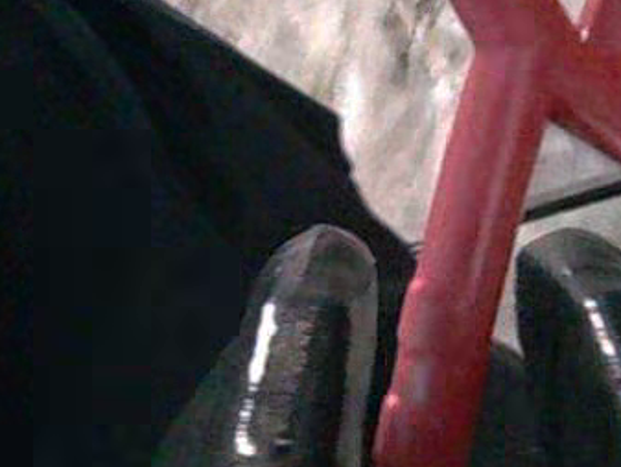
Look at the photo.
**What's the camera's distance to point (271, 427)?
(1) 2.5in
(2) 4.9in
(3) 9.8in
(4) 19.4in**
1

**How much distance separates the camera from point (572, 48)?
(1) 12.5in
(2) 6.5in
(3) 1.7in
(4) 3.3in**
4

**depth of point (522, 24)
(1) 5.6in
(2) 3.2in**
2

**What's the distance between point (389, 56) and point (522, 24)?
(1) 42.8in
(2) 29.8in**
1

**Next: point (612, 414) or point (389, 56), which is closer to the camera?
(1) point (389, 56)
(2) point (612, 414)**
2

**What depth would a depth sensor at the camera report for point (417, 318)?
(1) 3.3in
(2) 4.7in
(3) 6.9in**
1

